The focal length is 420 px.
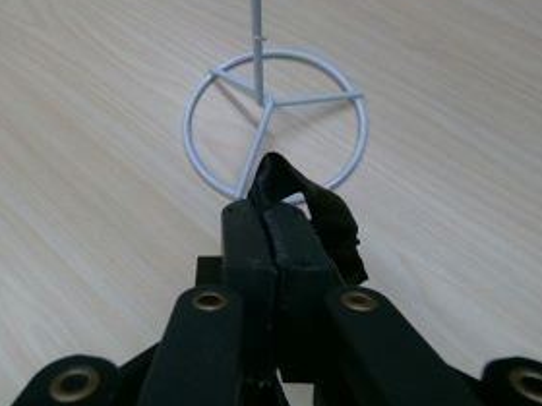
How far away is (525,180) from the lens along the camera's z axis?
307 millimetres

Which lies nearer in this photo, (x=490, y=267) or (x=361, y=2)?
(x=490, y=267)

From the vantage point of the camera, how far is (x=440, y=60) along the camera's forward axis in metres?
0.347

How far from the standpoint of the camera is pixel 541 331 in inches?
10.55

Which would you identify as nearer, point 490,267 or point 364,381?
point 364,381

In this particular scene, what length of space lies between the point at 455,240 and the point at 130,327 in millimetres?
219

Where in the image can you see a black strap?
(333, 217)

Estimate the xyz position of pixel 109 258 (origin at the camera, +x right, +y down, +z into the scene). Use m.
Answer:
(-0.113, 0.038, 0.281)

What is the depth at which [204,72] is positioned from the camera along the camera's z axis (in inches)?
13.53

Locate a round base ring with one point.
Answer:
(275, 122)

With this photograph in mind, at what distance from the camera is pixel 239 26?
363 mm

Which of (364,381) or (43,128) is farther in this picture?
(43,128)

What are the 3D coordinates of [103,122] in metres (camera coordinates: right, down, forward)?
(-0.134, -0.065, 0.325)

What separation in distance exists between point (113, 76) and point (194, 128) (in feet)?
0.298

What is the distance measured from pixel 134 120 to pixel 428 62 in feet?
0.774

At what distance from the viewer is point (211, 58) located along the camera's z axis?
1.145 ft

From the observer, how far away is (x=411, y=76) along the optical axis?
0.341 meters

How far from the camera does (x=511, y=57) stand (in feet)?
1.143

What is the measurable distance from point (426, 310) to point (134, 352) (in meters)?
0.185
